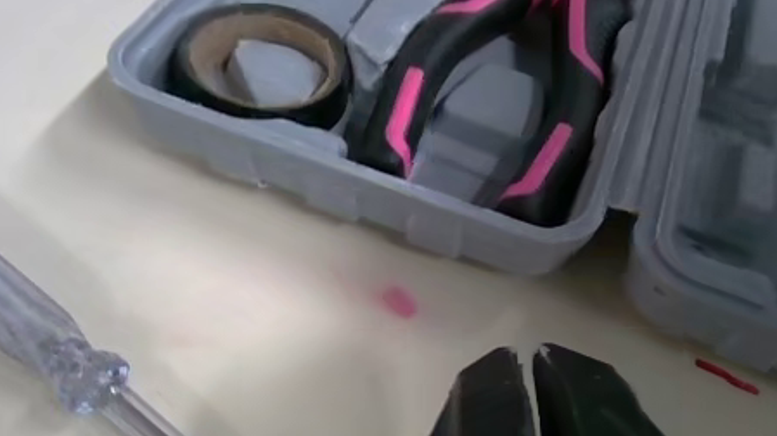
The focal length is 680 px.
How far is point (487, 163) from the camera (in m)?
0.167
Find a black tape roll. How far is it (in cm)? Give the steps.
Position in the image: (206, 45)
Edge pixels: (174, 50), (349, 73)
Span in the image = √((349 − 174)² + (73 − 50)²) = 177 px
Real span ≈ 4.2 cm
Depth = focal length × real span ÷ span in the image = 680 × 4.2 ÷ 177 = 16.1 cm
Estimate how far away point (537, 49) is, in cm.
19.1
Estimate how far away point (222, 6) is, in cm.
17.2
